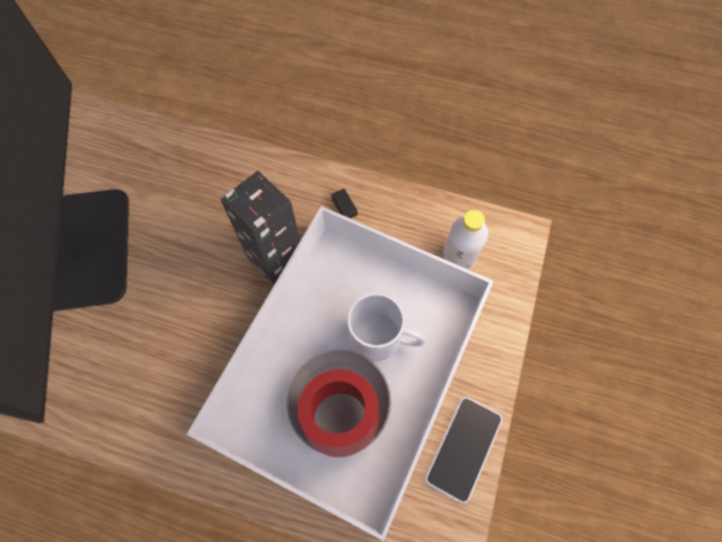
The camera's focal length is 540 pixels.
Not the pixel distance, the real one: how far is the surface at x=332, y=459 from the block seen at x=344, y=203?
My estimate is 42.4 centimeters.
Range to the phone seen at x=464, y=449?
Roughly 80.3 centimeters from the viewpoint.
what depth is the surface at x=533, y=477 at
157.1 centimeters from the camera.
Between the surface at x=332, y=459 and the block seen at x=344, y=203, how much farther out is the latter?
14.9 centimeters.
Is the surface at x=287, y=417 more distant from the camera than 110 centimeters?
Nope.
